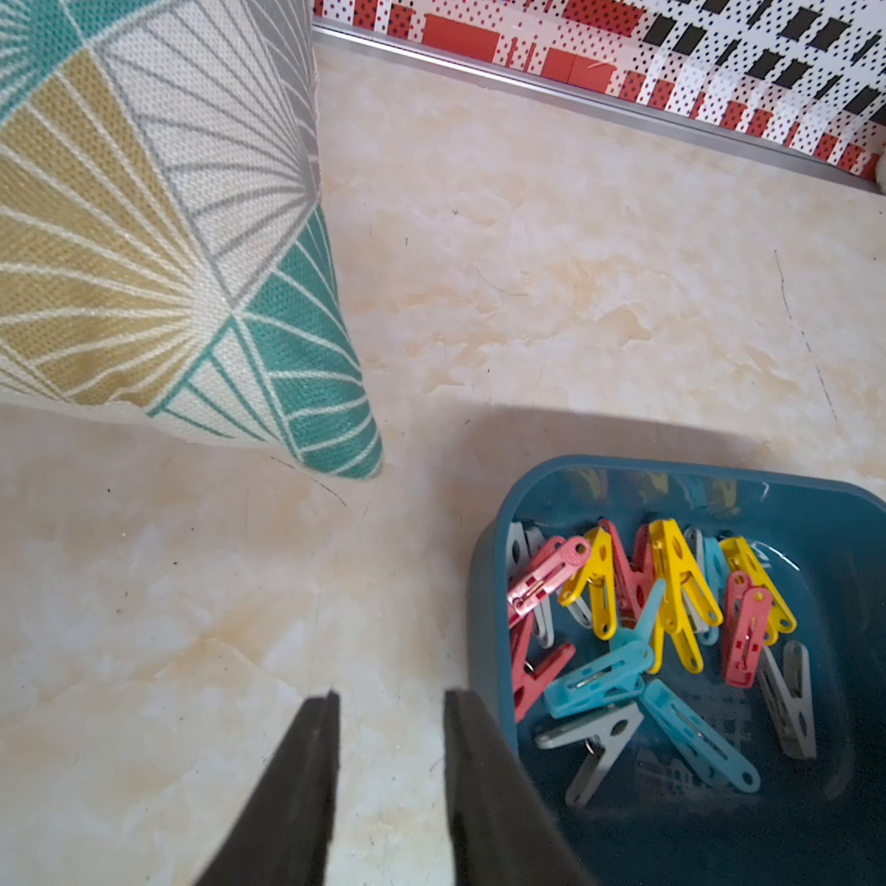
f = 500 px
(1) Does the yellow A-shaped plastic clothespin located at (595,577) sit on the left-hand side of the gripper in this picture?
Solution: no
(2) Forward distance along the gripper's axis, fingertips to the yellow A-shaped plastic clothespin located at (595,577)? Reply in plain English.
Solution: Looks like 14.2 cm.
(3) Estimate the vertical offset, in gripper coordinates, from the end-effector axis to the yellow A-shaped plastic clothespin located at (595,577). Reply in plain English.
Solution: Go 9.3 cm down.
